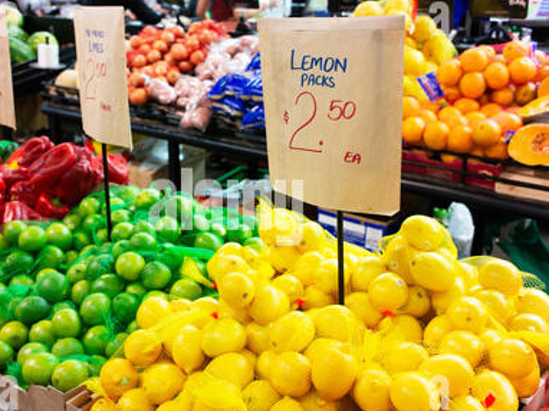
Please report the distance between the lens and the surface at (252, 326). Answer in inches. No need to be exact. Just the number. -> 45
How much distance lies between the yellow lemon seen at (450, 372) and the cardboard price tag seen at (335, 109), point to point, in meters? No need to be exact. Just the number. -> 0.34
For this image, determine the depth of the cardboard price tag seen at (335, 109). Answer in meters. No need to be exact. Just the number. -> 1.08
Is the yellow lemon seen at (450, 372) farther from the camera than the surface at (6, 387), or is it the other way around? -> surface at (6, 387)
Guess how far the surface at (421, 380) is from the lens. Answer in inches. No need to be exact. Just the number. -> 39
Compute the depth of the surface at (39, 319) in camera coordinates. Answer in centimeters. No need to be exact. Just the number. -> 140
